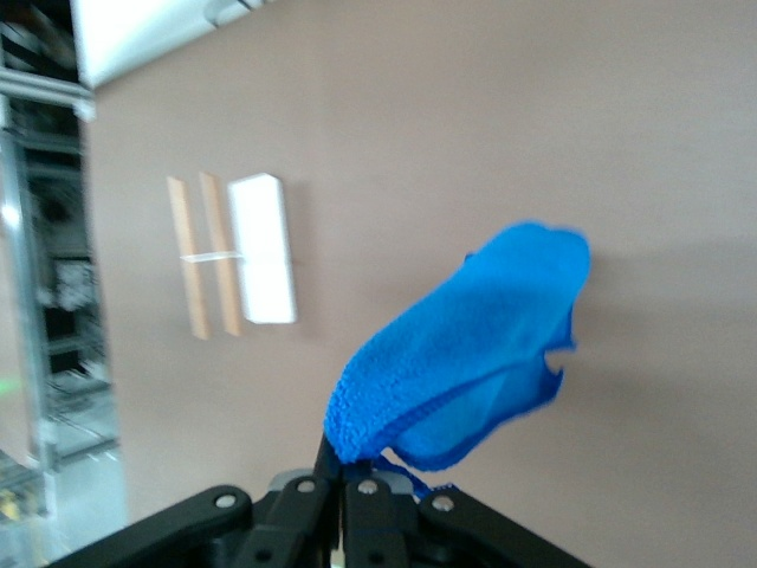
> Looking at the bright blue towel @ [455, 367], how wide is it? Answer in centimetres.
5.3
> Find the depth of the bright blue towel @ [455, 367]. Answer in centimetres.
15.0
